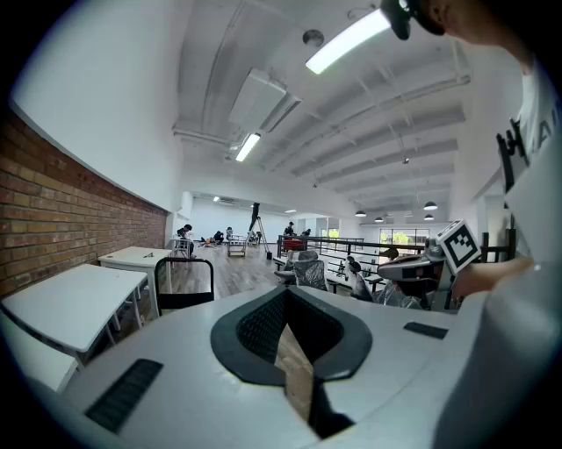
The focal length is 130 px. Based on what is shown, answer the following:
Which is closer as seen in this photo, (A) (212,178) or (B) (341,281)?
(B) (341,281)

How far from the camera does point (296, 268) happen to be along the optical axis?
6.612 feet

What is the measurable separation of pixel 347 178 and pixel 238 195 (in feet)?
14.19

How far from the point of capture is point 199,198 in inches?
213.41

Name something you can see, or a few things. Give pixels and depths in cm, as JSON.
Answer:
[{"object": "cart handle", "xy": [184, 282], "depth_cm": 207.5}]

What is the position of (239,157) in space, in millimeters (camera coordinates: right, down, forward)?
(-1051, -1591, 2929)

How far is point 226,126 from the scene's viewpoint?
2405 mm

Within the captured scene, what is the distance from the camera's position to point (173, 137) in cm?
181.3

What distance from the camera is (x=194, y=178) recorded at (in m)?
3.38

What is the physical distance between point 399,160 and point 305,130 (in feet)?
10.48

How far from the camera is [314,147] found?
11.301ft

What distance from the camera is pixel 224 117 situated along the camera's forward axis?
84.20 inches

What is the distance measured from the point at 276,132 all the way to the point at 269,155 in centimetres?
108.3

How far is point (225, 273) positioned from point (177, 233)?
7.298 ft

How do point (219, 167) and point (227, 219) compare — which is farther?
point (227, 219)

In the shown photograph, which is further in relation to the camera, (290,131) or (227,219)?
(227,219)

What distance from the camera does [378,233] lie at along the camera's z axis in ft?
19.46

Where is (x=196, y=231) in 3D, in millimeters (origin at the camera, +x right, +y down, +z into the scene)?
(-3813, 359, 5238)
